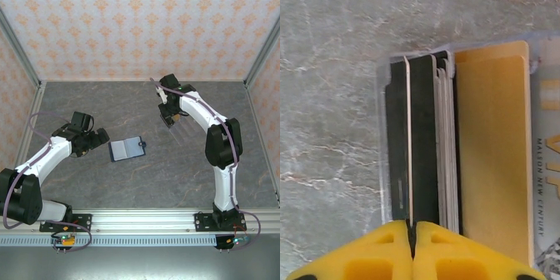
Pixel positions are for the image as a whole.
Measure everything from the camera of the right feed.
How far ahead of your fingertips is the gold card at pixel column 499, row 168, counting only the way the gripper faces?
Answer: 3.5 centimeters.
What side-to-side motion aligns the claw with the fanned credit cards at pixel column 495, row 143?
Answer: 3.0 centimeters right.
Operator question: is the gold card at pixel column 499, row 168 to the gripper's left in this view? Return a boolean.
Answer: False
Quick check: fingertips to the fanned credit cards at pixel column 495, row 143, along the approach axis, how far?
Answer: 3.9 centimeters.
